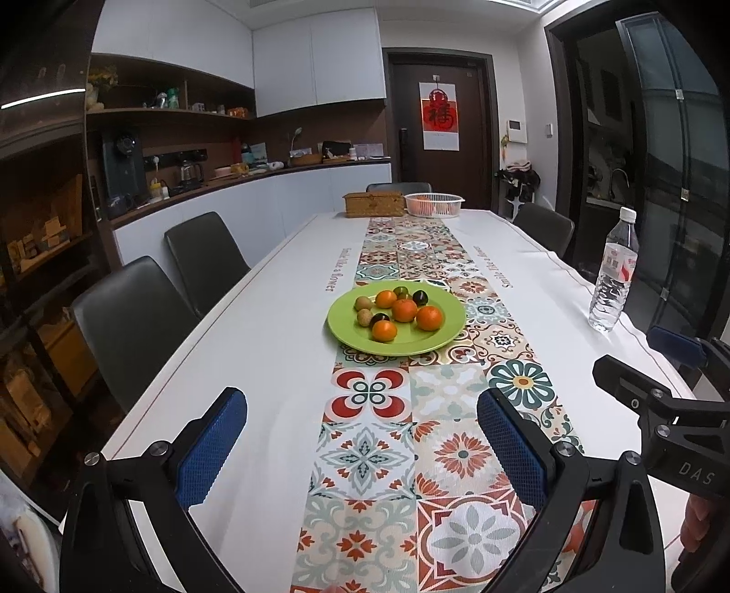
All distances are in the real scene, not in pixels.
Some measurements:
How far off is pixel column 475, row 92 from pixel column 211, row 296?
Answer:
about 2657 mm
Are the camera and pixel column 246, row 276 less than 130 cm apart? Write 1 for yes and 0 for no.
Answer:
1
